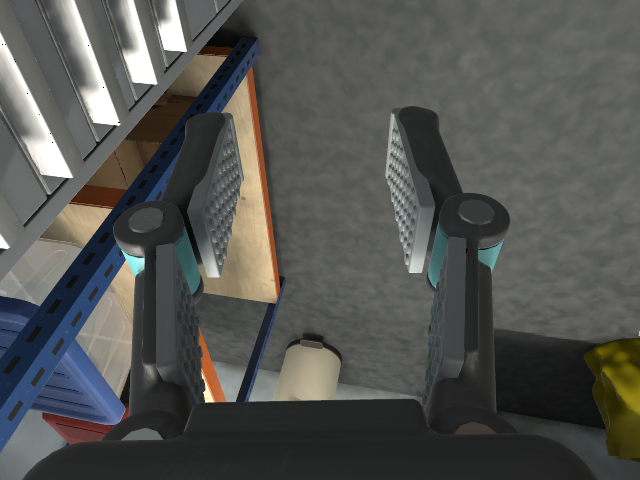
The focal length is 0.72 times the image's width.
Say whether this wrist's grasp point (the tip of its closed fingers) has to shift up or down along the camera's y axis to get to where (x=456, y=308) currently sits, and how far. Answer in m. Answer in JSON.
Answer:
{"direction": "down", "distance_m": 0.033}

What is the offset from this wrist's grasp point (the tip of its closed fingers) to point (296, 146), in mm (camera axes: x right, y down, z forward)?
(-62, -234, 1125)

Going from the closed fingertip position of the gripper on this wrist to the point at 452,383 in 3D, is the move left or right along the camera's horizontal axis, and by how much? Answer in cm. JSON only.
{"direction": "right", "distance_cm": 2.5}

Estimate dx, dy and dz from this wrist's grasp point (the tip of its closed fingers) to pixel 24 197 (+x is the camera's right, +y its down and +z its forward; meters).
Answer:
(-0.277, -0.020, 0.302)

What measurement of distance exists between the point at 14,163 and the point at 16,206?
0.04 m

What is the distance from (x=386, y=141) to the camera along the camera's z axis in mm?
1193

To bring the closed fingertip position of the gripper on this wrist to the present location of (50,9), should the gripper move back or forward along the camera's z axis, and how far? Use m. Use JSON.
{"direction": "forward", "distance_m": 0.296}

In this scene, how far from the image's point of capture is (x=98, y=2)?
1.652ft

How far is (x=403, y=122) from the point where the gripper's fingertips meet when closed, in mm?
29

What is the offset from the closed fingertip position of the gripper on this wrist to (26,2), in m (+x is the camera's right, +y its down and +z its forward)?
(-0.259, -0.191, 0.277)

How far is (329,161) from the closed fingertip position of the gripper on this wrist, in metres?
1.16

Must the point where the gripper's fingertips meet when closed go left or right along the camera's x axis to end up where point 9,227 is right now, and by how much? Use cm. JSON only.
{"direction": "left", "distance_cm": 25.4}

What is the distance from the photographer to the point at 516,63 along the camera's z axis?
0.99 metres

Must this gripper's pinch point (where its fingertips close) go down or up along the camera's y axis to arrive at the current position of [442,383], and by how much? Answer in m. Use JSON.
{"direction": "down", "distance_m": 0.046}

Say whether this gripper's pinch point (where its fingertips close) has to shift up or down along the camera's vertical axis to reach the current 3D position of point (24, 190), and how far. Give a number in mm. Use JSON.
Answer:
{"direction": "up", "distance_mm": 26}

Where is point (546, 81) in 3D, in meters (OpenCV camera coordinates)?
(0.493, -0.345, 1.007)

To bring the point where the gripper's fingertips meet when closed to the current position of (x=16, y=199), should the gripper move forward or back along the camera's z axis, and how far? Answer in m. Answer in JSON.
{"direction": "forward", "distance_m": 0.293}

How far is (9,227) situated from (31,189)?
2.98 inches

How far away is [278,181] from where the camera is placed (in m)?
1.36
